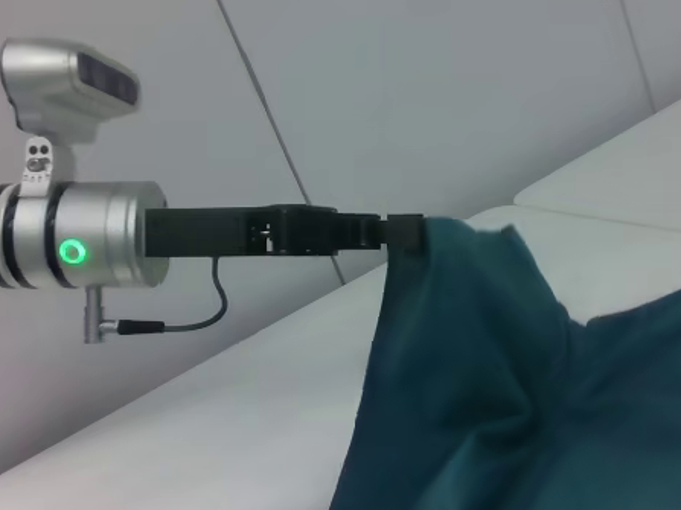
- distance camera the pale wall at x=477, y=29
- about 90.0 centimeters
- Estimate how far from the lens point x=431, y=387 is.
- about 48.6 centimeters
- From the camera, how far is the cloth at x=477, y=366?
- about 48.8 centimeters
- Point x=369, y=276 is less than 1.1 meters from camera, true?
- yes
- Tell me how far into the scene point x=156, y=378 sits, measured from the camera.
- about 86.2 centimeters
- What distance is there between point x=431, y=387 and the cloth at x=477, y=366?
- about 2.7 centimeters
